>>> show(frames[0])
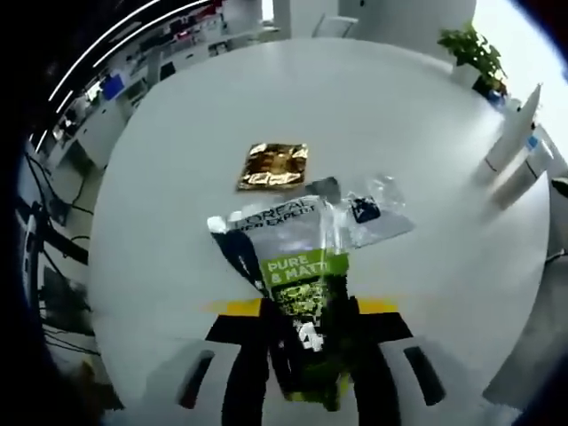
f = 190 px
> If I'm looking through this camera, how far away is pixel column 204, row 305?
about 122 mm
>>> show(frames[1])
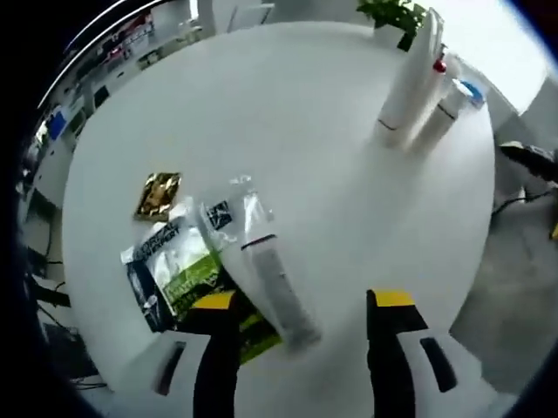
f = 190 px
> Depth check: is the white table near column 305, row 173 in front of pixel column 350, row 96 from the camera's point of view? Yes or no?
yes
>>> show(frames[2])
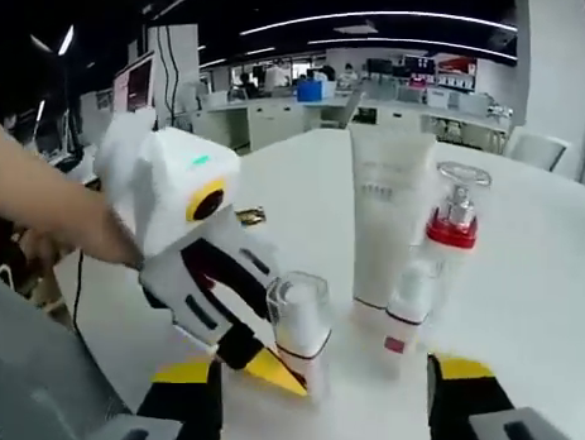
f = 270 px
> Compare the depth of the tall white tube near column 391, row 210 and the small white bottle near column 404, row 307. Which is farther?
the tall white tube
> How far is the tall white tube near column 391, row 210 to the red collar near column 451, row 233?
about 47 mm
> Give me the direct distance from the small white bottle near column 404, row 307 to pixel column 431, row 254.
about 45 mm
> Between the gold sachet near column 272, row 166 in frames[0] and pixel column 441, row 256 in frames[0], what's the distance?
about 184 mm
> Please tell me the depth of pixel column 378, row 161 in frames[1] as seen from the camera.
about 201 mm
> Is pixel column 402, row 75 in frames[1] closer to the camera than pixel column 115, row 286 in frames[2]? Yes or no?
yes
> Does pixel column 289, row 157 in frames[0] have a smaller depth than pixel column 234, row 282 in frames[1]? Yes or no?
no
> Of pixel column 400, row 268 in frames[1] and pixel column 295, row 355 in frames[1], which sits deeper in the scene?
pixel column 400, row 268 in frames[1]
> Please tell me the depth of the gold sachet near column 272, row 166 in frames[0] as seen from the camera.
about 180 mm
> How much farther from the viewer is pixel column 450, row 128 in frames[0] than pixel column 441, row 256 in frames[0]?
about 98 mm
